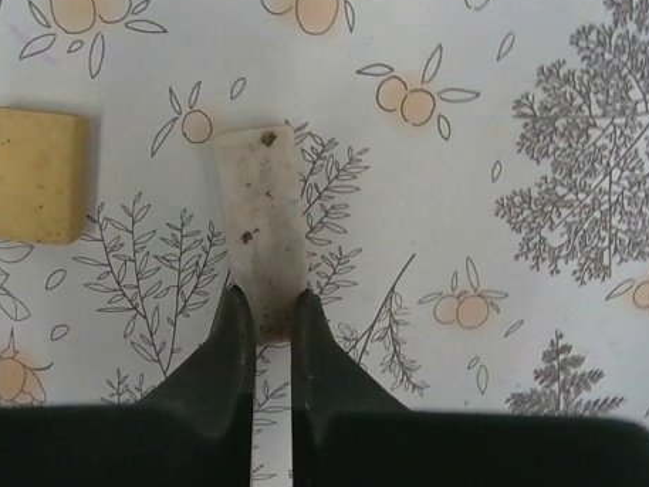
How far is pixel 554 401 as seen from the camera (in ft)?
0.58

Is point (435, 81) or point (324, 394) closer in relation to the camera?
point (324, 394)

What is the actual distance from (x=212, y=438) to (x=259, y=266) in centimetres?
10.4

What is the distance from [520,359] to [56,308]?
0.444 feet

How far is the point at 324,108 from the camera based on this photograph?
14.6cm

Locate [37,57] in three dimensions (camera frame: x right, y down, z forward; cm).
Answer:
(-7.2, -4.7, 13.4)

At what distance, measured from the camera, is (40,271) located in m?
0.15

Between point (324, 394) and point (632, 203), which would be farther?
point (632, 203)

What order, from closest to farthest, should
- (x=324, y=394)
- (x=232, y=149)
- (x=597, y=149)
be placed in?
(x=324, y=394)
(x=232, y=149)
(x=597, y=149)

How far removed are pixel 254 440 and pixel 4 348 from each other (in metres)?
0.11

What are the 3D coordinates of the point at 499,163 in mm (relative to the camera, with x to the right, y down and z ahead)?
(48, -22, 156)

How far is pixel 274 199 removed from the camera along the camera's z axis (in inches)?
5.59

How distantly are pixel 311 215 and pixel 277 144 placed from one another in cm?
2.3

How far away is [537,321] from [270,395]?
0.267 feet

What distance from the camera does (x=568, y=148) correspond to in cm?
15.8

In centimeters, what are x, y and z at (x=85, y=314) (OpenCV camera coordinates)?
(-6.7, 2.0, 15.1)

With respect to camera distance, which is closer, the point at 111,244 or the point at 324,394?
the point at 324,394

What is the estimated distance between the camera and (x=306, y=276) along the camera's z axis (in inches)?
5.90

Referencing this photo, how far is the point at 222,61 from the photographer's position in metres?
0.14

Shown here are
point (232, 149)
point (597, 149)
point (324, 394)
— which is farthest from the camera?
point (597, 149)

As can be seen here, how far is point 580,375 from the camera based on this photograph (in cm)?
17.5

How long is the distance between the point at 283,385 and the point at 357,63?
0.09 metres

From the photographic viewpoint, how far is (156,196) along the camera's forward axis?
14.6 centimetres
